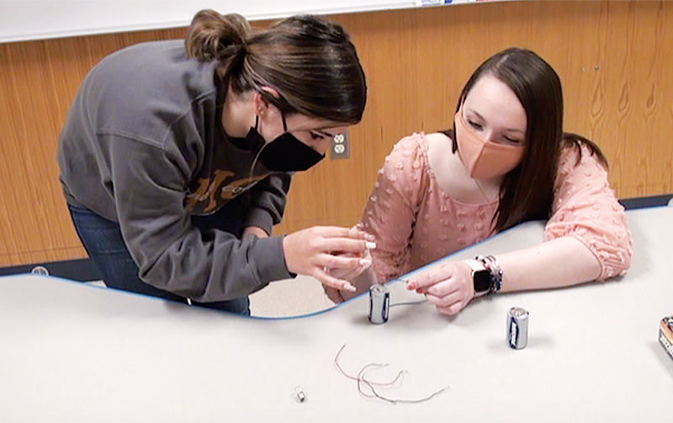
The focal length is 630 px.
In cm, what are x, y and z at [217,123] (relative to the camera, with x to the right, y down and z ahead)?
(-20, -15, 108)

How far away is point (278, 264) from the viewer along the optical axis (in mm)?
1020

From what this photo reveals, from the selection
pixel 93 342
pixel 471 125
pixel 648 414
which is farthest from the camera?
pixel 471 125

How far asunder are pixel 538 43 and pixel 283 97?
5.74 feet

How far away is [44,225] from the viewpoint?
249 centimetres

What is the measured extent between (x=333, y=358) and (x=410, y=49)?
1.68 metres

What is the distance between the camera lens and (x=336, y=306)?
3.59 ft

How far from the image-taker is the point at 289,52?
995 millimetres

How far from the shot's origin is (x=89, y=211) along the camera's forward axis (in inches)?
50.1

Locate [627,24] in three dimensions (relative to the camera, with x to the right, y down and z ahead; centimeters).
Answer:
(114, -73, 246)

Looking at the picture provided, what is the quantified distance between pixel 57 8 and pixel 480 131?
166cm

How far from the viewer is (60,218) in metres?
2.49

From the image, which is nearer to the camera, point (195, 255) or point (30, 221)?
point (195, 255)

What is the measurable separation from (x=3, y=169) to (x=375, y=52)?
148cm

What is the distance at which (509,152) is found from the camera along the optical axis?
1198mm

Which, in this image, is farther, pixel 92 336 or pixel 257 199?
pixel 257 199

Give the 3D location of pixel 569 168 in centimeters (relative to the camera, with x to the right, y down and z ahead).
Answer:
(46, -9, 125)

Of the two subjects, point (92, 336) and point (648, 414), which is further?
point (92, 336)

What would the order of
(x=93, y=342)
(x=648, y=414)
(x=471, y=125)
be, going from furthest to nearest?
(x=471, y=125), (x=93, y=342), (x=648, y=414)

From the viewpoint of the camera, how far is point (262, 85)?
101 centimetres

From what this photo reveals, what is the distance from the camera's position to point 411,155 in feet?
4.42

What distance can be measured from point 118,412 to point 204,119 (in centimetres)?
47

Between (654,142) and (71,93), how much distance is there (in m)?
2.36
